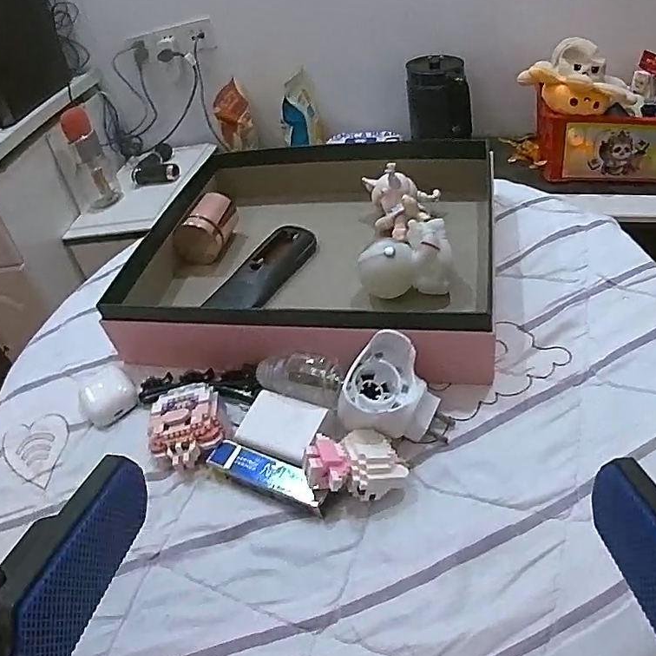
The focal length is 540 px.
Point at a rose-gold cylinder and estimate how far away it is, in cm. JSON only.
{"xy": [205, 229], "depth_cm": 44.3}
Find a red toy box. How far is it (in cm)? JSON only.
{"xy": [611, 147], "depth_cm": 100.3}
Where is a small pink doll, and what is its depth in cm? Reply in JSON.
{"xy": [400, 194], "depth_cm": 45.4}
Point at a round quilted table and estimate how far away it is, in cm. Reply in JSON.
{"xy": [377, 585], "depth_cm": 24.7}
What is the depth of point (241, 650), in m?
0.225
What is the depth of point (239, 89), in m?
1.247
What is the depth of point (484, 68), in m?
1.155
